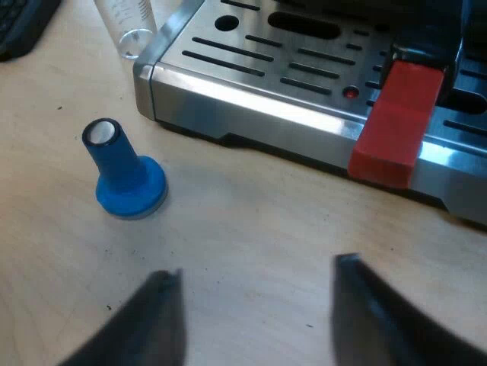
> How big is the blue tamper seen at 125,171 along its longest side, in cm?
7.4
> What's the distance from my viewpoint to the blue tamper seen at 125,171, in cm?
31.2
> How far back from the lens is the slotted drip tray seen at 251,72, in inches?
13.1
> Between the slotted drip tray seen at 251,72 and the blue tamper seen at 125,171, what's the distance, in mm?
113
